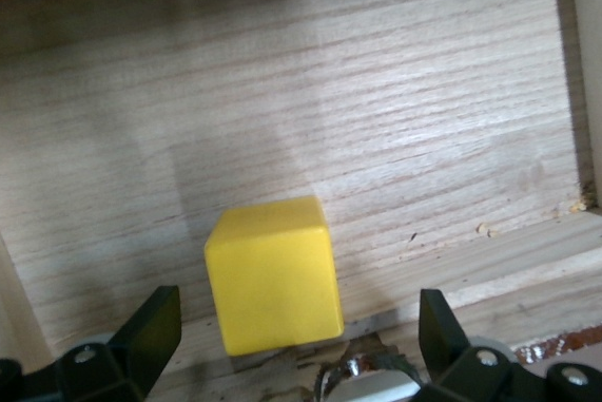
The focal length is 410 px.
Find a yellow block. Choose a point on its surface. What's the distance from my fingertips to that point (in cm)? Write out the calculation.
Where the fingertips would meet: pixel (303, 299), depth ≈ 16.4 cm
Yellow block: pixel (274, 274), depth ≈ 15.4 cm
Ahead = object depth - fingertip depth = 15.4 - 16.4 = -1.0 cm
Right of the fingertips ≈ -1.0 cm
Down from the fingertips ≈ -1.3 cm
Distance = √(ahead² + right² + down²) = √((-1.0)² + (-1.0)² + (-1.3)²) = 1.9 cm
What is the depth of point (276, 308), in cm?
15.5
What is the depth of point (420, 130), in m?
0.201
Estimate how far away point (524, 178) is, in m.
0.210
